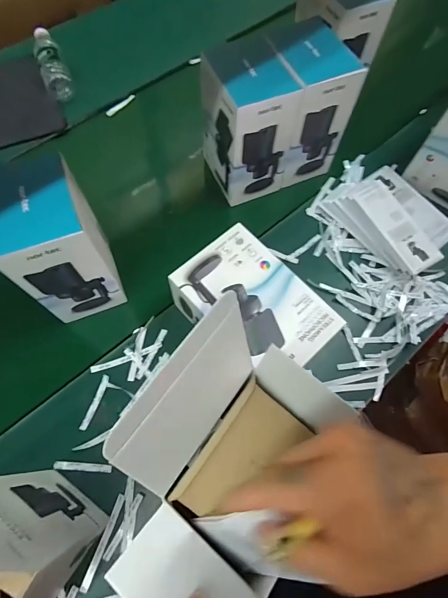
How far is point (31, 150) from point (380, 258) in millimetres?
778

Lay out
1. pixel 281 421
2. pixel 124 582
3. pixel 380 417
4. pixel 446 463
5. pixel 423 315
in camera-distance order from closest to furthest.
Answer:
pixel 446 463 < pixel 124 582 < pixel 281 421 < pixel 423 315 < pixel 380 417

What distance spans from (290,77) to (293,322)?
0.381 metres

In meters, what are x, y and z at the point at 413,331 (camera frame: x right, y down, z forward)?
(0.334, 0.058, 0.623)

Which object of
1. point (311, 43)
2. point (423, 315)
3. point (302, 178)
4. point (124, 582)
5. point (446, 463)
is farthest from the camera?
point (302, 178)

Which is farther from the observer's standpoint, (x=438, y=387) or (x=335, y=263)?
(x=438, y=387)

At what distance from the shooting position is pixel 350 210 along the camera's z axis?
27.01 inches

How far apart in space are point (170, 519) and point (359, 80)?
66.4 centimetres

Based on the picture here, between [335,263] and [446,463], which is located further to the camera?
[335,263]

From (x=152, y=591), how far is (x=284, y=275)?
40.4 centimetres

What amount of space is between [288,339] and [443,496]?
318mm

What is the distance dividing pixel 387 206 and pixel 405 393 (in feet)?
2.015

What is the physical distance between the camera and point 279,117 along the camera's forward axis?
0.573 metres

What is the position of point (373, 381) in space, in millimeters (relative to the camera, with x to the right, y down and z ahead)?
(252, 139, 596)

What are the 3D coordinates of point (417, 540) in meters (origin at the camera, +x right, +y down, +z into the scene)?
(0.096, 0.120, 0.176)

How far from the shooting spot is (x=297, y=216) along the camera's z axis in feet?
2.345

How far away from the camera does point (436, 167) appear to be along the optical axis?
0.704 meters

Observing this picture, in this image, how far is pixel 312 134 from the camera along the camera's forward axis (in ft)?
2.114

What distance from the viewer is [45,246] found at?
0.443 metres

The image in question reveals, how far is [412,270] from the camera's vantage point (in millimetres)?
630

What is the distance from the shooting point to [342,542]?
184mm

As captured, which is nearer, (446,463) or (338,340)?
(446,463)

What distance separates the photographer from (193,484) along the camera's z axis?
322 mm
